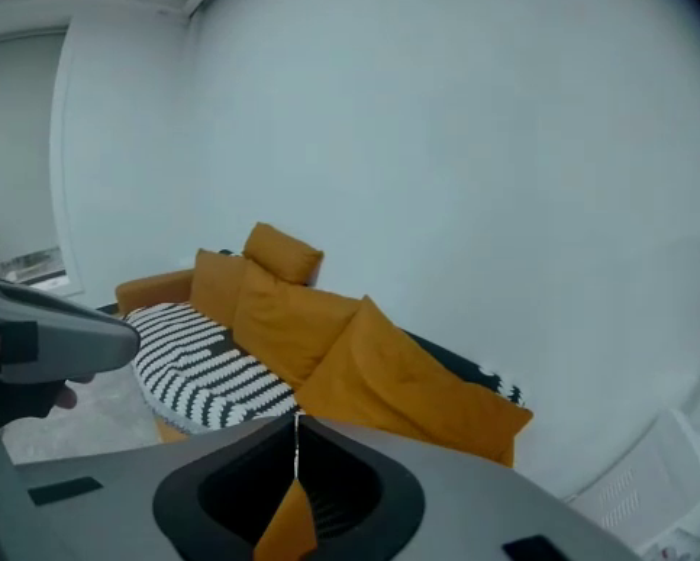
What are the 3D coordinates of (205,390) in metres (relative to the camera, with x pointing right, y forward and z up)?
(-0.400, 0.483, -0.309)

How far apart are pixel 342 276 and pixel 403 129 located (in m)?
0.481

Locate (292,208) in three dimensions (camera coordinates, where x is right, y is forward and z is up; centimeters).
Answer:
(-22.1, 83.3, 29.0)

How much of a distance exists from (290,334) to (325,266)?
0.279m

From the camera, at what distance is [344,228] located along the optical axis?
724 mm

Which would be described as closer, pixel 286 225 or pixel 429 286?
pixel 429 286

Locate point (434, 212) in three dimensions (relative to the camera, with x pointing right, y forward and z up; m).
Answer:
(0.220, 0.567, 0.177)

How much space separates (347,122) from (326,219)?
325 mm

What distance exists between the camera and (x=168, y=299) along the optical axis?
934mm

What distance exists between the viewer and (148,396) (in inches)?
18.65

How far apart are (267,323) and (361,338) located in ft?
1.134

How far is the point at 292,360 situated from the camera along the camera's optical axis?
0.644 meters

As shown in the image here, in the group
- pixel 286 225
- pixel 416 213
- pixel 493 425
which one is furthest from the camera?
pixel 286 225

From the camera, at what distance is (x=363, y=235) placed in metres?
0.692

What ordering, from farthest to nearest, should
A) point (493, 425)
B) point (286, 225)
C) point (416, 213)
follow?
point (286, 225) > point (416, 213) > point (493, 425)

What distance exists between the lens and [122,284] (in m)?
0.740

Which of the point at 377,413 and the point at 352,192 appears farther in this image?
the point at 352,192

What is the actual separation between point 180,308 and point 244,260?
1.634ft

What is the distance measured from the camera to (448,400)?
0.440 meters

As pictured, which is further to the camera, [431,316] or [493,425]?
[431,316]

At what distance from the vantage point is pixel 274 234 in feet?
2.717

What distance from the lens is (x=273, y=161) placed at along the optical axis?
2.748 ft

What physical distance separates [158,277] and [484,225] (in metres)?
1.383
